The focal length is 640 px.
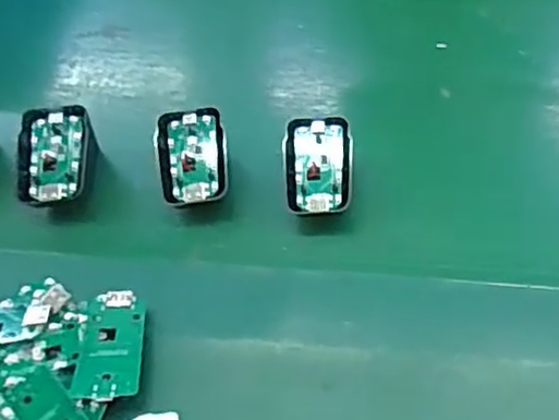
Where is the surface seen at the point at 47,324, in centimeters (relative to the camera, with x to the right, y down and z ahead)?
(-12.3, 6.4, 41.2)

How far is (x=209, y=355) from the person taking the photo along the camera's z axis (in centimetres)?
39.0

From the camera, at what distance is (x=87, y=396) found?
37.9 centimetres

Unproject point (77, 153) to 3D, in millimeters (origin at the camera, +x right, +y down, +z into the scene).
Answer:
(-129, -40, 493)

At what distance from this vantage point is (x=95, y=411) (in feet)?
1.23

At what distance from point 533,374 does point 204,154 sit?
0.854 feet

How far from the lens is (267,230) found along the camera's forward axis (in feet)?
1.49

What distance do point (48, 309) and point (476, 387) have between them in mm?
250

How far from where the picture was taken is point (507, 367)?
352 mm

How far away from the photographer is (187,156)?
1.529 ft

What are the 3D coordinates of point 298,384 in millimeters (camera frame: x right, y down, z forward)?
(14, 97, 370)

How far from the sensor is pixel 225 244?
451 mm

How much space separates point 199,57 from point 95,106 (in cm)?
9.0

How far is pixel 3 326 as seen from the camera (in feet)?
1.36

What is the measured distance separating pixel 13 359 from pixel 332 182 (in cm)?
20.2

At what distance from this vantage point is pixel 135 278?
437 mm

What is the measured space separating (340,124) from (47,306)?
0.21m
